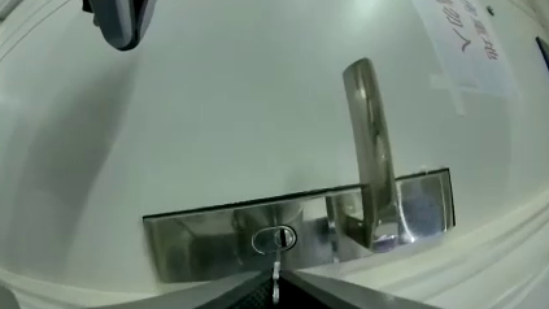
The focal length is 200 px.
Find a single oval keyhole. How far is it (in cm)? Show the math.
Position in the image: (273, 238)
Edges: (252, 244), (295, 234)
Size in the image = sqrt((295 - 252)**2 + (244 - 234)**2) = 44 px
Actual size ~ 3.9 cm
Distance from the camera = focal length * actual size / size in the image = 200 * 3.9 / 44 = 17.7 cm
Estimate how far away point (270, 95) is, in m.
0.18
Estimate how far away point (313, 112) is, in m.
0.18
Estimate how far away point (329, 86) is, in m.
0.18
